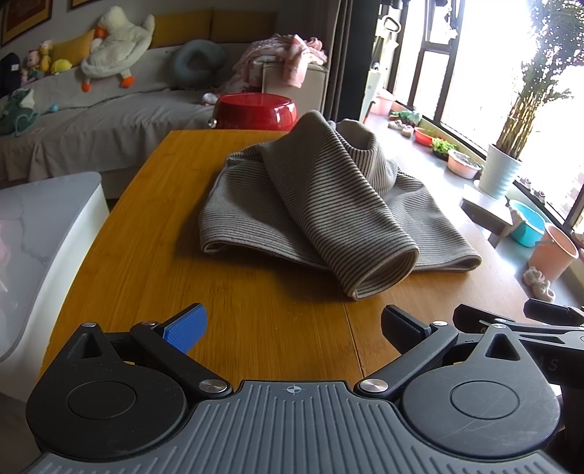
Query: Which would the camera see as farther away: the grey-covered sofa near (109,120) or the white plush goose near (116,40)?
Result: The white plush goose
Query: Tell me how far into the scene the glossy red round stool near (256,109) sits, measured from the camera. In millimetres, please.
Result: 654 millimetres
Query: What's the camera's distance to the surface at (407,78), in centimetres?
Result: 313.8 centimetres
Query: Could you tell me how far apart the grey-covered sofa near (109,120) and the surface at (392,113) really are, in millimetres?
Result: 3355 millimetres
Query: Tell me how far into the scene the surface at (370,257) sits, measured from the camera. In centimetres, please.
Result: 21.6 centimetres
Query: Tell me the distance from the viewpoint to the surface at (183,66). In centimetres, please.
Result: 116.8 centimetres
